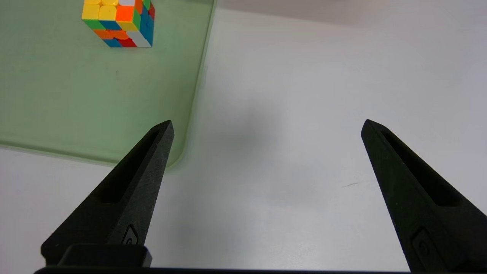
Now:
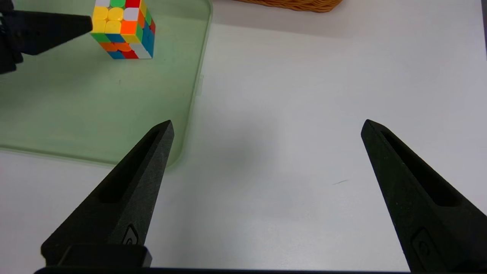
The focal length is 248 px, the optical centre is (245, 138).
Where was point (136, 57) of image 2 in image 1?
[134, 45]
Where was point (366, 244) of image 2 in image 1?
[372, 246]
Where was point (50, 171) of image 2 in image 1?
[46, 167]
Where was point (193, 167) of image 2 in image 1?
[196, 165]
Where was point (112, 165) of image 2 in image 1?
[112, 164]
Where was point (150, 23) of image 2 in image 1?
[149, 8]
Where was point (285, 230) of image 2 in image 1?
[291, 231]
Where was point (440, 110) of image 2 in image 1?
[456, 108]
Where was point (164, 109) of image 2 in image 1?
[164, 103]
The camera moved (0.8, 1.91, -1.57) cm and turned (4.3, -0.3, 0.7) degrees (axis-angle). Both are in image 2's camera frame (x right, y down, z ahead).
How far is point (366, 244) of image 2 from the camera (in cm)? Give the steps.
In image 1: (372, 246)
Lens distortion: small
Without the rotation = (372, 246) rotated by (-4.3, 0.3, -0.7) degrees = (380, 268)
Shift in y = 268 − 244 = 24 px
Pixels from centre = 268 − 138 = 130 px
Depth = (focal length × move down − pixels from centre × move ahead) / shift = (248 × 1.91 − 130 × (-1.57)) / 24 = (473.68 − (-204.1)) / 24 = 677.78 / 24 = 28.2 cm
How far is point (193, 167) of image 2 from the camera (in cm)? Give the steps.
In image 1: (196, 165)
Lens distortion: small
Without the rotation = (196, 165) rotated by (-4.3, 0.3, -0.7) degrees = (197, 185)
Shift in y = 185 − 167 = 18 px
Pixels from centre = 185 − 138 = 47 px
Depth = (focal length × move down − pixels from centre × move ahead) / shift = (248 × 1.91 − 47 × (-1.57)) / 18 = (473.68 − (-73.79)) / 18 = 547.47 / 18 = 30.4 cm
